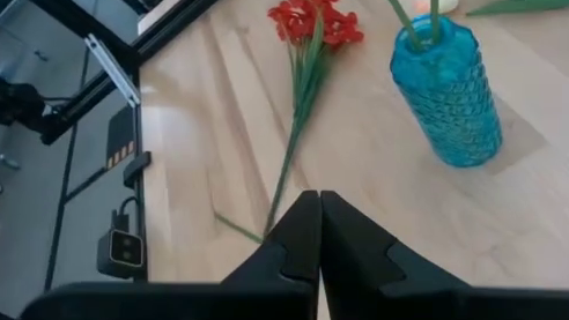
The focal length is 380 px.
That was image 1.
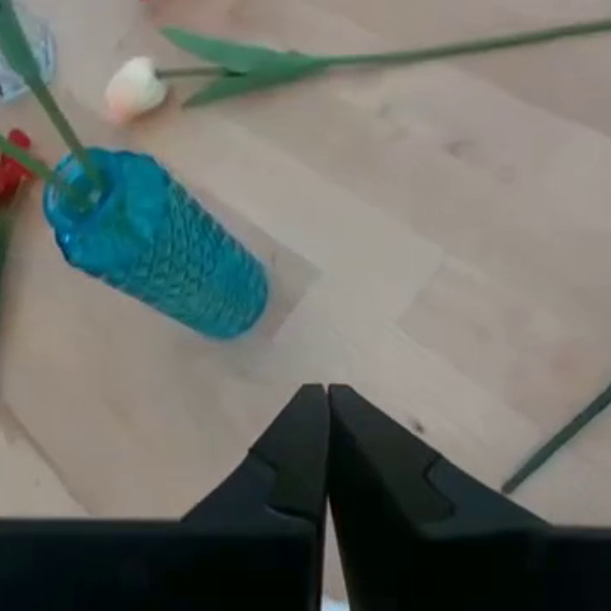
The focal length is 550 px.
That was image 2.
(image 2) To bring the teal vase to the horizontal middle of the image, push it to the right.
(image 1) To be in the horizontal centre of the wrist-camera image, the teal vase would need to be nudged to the left.
